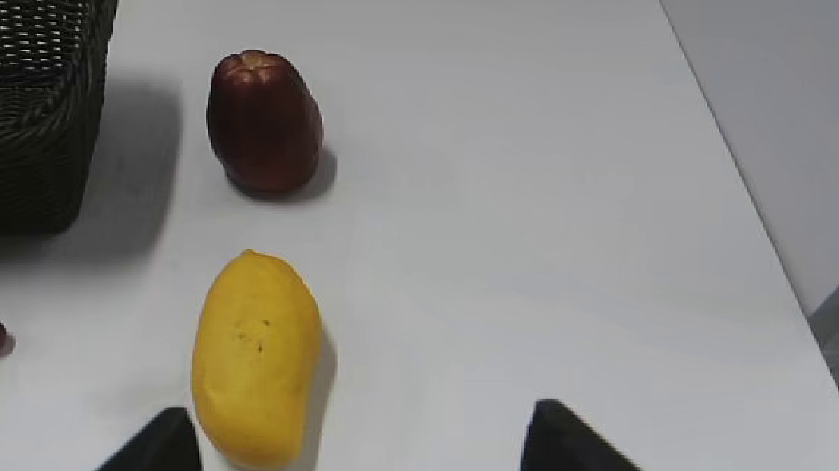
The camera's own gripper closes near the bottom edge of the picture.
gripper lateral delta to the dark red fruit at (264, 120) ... left by 6 centimetres
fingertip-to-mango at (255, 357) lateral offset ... left by 5 centimetres
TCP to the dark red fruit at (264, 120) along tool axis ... 36 centimetres
